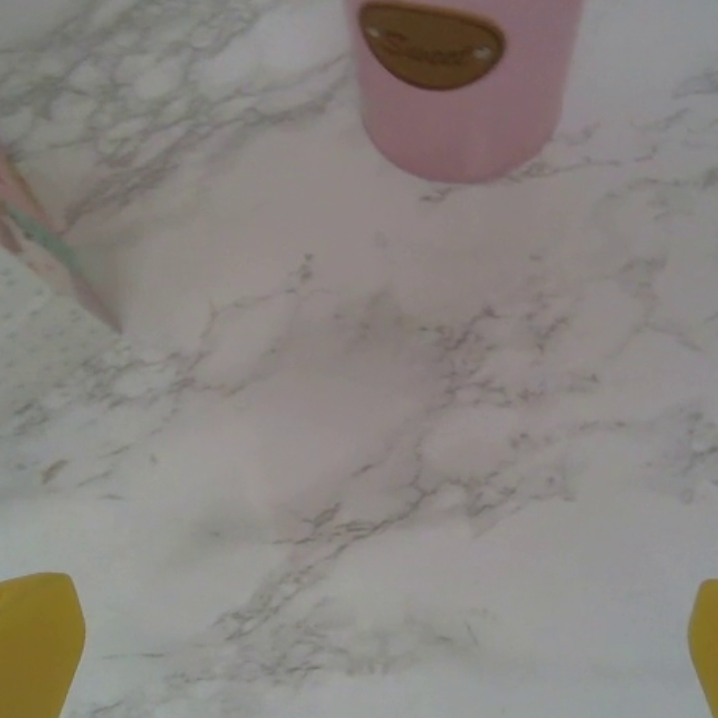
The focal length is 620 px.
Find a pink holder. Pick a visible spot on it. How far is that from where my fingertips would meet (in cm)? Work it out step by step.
Where the fingertips would meet: pixel (386, 609), depth ≈ 9.3 cm
Pink holder: pixel (462, 64), depth ≈ 23.5 cm
Forward = object depth − fingertip depth = 23.5 − 9.3 = 14.2 cm
Right of the fingertips ≈ 3.0 cm
Down from the fingertips ≈ -15.2 cm
Distance = √(forward² + right² + down²) = √(14.2² + 3.0² + (-15.2)²) = 21.0 cm
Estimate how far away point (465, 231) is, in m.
0.30
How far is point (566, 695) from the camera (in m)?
0.24
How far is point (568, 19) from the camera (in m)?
0.24
